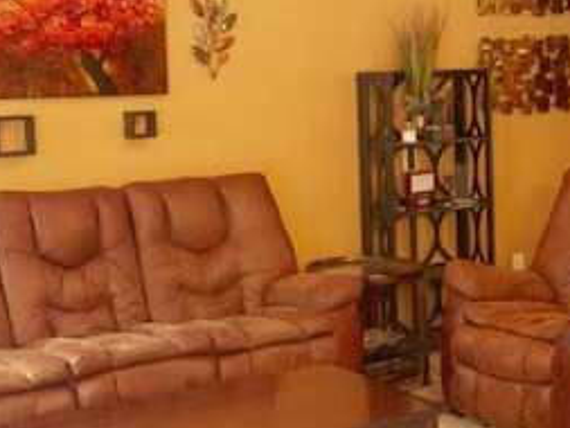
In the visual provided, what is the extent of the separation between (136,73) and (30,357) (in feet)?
4.99

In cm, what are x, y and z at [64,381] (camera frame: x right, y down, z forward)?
(-75, 57, 410)

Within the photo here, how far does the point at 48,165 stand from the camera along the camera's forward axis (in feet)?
16.6

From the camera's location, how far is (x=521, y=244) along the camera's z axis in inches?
251

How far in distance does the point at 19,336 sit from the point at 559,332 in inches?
79.9

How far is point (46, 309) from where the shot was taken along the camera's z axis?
4639 mm

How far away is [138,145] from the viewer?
5.26 metres

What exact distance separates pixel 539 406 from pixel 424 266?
3.95 feet

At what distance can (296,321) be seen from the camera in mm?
4648

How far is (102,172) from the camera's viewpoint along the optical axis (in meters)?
5.18

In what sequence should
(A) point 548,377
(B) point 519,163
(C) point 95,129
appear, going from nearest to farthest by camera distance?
(A) point 548,377, (C) point 95,129, (B) point 519,163

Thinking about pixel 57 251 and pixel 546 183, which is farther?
pixel 546 183

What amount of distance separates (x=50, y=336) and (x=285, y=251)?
1090mm

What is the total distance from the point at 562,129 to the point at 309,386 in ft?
10.7

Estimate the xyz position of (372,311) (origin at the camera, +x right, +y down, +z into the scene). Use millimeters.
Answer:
(425, 472, 5692)

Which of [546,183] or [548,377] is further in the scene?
[546,183]

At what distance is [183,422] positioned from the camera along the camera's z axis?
11.2ft

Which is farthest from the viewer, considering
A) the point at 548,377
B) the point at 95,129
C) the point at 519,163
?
the point at 519,163

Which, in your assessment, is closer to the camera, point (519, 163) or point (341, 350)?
point (341, 350)

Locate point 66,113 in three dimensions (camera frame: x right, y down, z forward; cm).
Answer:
(-93, -43, 507)

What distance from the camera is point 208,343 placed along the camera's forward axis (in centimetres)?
441

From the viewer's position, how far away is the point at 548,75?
639 centimetres

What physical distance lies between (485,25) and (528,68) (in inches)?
14.1
